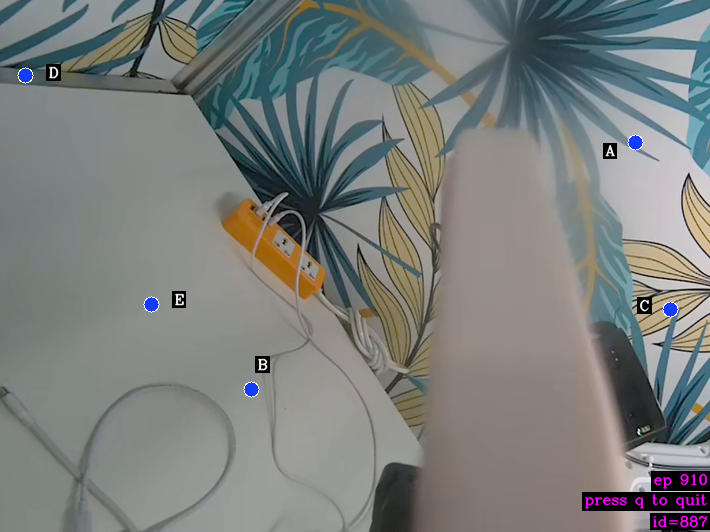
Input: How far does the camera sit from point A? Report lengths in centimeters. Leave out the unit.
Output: 64.2
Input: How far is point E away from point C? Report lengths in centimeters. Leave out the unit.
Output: 68.9
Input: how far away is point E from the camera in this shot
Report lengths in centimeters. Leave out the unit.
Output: 61.4
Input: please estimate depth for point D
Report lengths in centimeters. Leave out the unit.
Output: 66.8
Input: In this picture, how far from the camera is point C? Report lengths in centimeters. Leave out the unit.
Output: 67.9
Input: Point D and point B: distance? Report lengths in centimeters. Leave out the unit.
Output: 41.9
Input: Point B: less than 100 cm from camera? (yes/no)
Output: Yes
